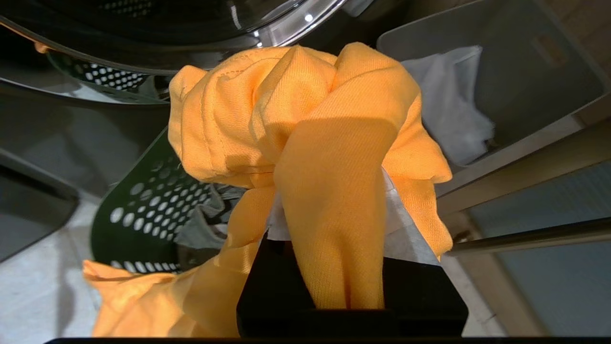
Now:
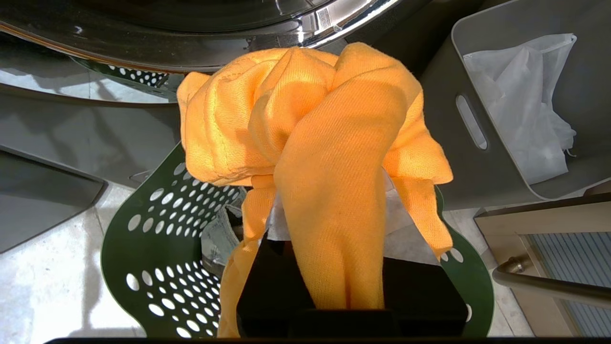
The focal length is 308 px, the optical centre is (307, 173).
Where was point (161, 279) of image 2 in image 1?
[142, 271]
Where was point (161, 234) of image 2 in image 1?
[139, 232]
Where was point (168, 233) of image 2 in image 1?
[146, 232]
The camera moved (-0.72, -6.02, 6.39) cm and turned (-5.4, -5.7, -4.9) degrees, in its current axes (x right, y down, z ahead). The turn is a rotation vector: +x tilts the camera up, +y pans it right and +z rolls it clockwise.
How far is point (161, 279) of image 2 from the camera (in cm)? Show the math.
Same point in image 1: (142, 271)
Lens distortion: small
Corrected for the turn = (142, 271) rotated by (5.4, 5.7, 4.9) degrees = (177, 224)
Disparity in y = 224 - 279 = -55 px
Pixels from centre = 224 - 173 = 51 px
Depth = (focal length * move down - pixels from centre * move ahead) / disparity = (308 * (-6.02) - 51 * 6.39) / (-55) = (-1854.16 - 325.89) / (-55) = -2180.05 / (-55) = 39.6 cm
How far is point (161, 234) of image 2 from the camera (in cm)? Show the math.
Same point in image 1: (139, 232)
Lens distortion: small
Corrected for the turn = (139, 232) rotated by (5.4, 5.7, 4.9) degrees = (175, 188)
Disparity in y = 188 - 234 = -46 px
Pixels from centre = 188 - 173 = 15 px
Depth = (focal length * move down - pixels from centre * move ahead) / disparity = (308 * (-6.02) - 15 * 6.39) / (-46) = (-1854.16 - 95.85) / (-46) = -1950.01 / (-46) = 42.4 cm
